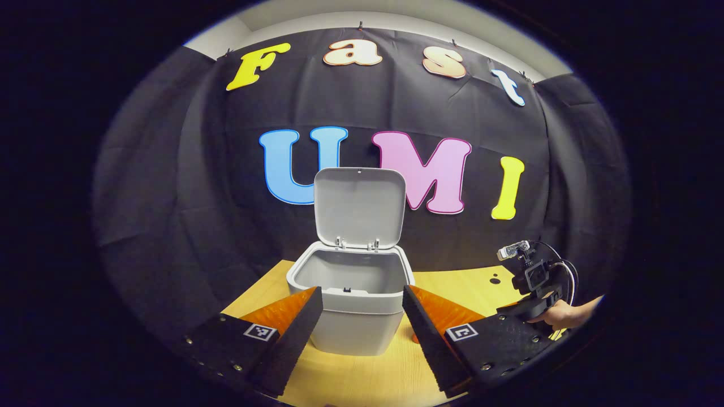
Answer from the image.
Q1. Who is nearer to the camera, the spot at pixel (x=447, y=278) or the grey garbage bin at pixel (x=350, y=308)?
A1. grey garbage bin at pixel (x=350, y=308)

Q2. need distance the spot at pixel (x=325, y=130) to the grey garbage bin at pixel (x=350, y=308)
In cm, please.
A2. 59.1

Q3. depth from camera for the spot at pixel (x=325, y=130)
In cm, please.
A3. 56.0

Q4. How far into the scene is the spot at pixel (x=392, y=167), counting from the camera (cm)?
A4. 59.7

